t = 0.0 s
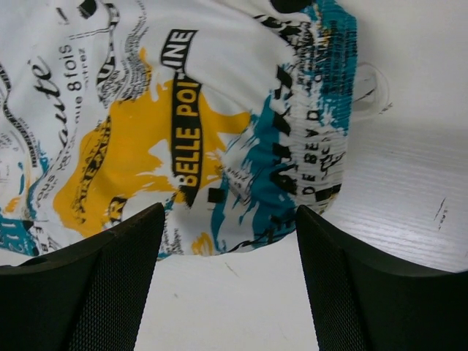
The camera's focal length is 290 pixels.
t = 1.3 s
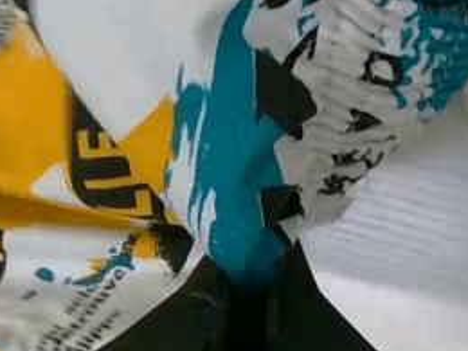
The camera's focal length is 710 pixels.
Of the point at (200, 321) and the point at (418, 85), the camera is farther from the point at (418, 85).
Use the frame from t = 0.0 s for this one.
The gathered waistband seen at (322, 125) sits 0.14 m from the camera.
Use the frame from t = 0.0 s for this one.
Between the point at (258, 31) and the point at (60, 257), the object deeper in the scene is the point at (258, 31).
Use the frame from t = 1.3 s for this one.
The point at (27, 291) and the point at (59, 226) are 0.02 m apart.
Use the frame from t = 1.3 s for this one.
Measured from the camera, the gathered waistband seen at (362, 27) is 0.13 m away.
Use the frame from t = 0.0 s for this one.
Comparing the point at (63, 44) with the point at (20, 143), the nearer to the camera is the point at (63, 44).
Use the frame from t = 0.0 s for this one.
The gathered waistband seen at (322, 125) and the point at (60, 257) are 0.12 m apart.
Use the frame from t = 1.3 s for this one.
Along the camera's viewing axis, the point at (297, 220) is 0.12 m out.
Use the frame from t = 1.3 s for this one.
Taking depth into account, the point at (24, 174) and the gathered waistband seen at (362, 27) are 0.11 m apart.
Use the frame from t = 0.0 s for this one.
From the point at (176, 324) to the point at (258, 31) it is 0.28 m.
